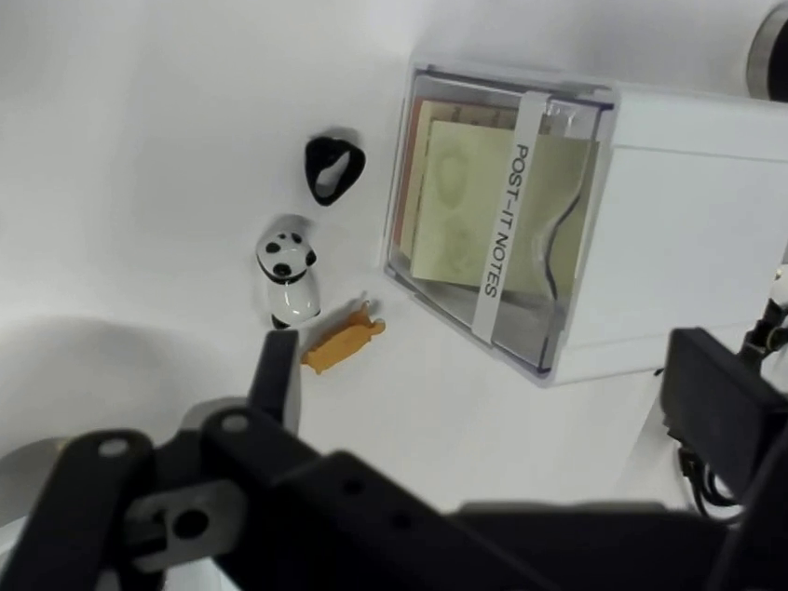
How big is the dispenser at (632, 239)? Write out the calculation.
True size: about 17.5 cm
Opposite edges: (389, 204), (780, 261)
Apparent size = sqrt((780 - 389)^2 + (261 - 204)^2) = 395 px
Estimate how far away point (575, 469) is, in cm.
51.5
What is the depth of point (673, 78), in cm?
41.8
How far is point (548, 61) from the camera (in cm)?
37.1
